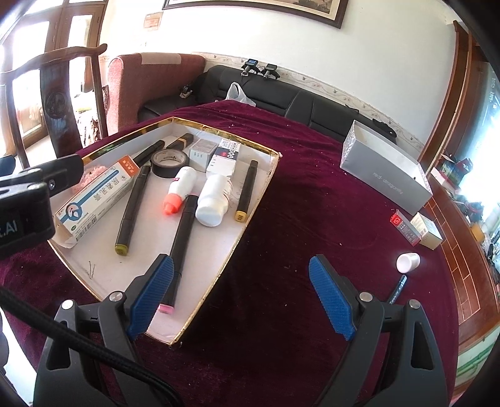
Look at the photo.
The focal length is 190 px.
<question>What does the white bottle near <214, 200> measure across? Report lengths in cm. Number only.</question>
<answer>3.4</answer>
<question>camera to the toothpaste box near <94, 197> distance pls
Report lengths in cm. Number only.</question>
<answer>16.9</answer>
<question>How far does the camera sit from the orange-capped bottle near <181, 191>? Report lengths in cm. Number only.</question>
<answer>22.0</answer>
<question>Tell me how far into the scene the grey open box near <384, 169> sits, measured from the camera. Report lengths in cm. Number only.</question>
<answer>38.2</answer>
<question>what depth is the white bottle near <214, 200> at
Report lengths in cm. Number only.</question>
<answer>20.7</answer>
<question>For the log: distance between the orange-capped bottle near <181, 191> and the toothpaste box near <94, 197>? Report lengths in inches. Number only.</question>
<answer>4.2</answer>
